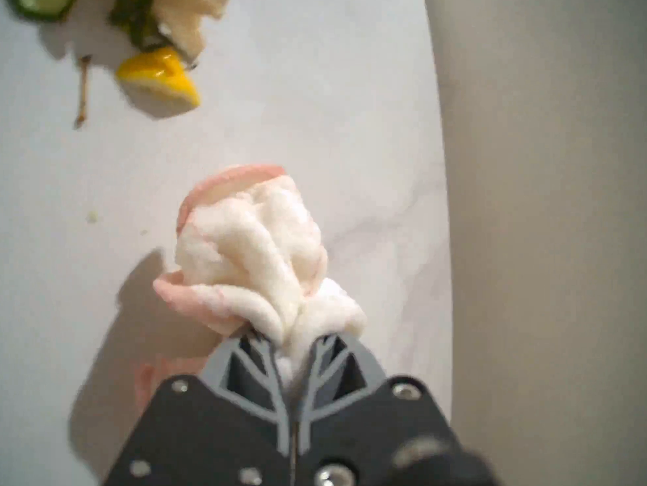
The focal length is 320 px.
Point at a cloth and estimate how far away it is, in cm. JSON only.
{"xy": [251, 258], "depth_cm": 9.8}
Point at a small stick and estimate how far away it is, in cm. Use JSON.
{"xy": [85, 59], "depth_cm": 11.2}
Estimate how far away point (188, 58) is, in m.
0.147
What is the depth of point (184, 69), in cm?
15.0
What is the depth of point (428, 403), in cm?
6.7
